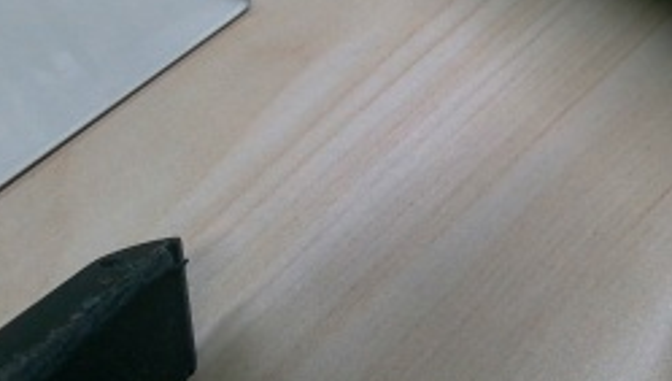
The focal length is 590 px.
Question: Tell me the distance between the camera and the spot at pixel <144, 339>. Give it in centimetres.
Answer: 7.5 cm.

Question: Distance of the spot at pixel <422, 306> relative to the spot at pixel <603, 220>, in centimetres?
Answer: 3.7 cm.

Question: farther from camera: the spot at pixel <560, 49> or the spot at pixel <422, 306>?
Answer: The spot at pixel <560, 49>.

Question: Find the depth of the spot at pixel <603, 220>. Give it in centimetres.
Answer: 10.2 cm.

Question: depth from camera for the spot at pixel <174, 128>
Give it in centimetres.
Answer: 12.5 cm.

Question: Find the depth of the spot at pixel <68, 28>. Give it in centimetres.
Answer: 14.0 cm.

